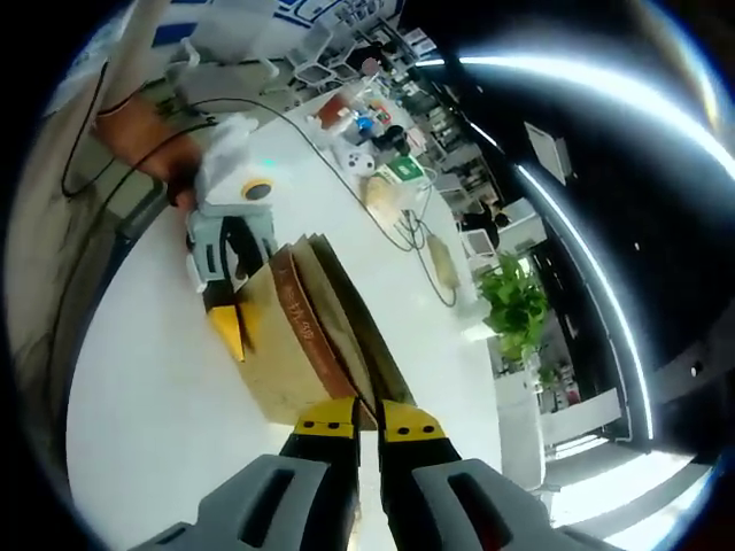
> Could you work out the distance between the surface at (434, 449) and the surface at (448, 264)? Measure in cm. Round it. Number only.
84
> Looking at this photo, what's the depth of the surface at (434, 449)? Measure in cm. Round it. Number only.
7
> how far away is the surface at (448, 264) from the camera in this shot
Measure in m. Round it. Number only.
0.86
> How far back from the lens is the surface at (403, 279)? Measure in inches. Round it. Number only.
23
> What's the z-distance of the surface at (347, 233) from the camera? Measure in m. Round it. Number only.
0.47
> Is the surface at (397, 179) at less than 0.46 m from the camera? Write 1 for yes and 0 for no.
0
